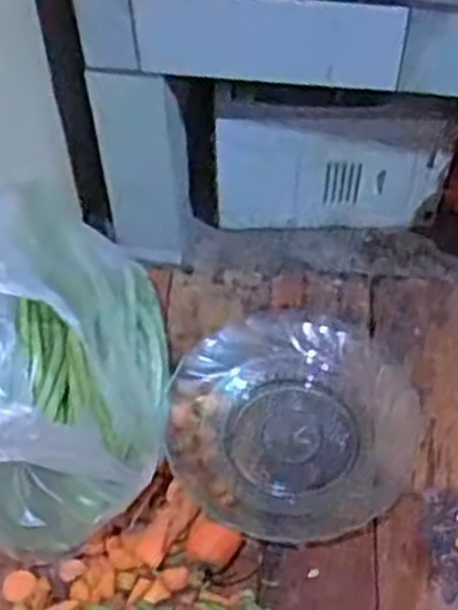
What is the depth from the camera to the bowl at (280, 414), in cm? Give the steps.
Edge pixels: (167, 428), (423, 428)
True size parallel to the image plane ~ 19.6 cm
Apparent size = 423 - 167 = 256 px
Focal length ~ 850 px
Distance = focal length * true size / apparent size = 850 * 19.6 / 256 = 65.1 cm
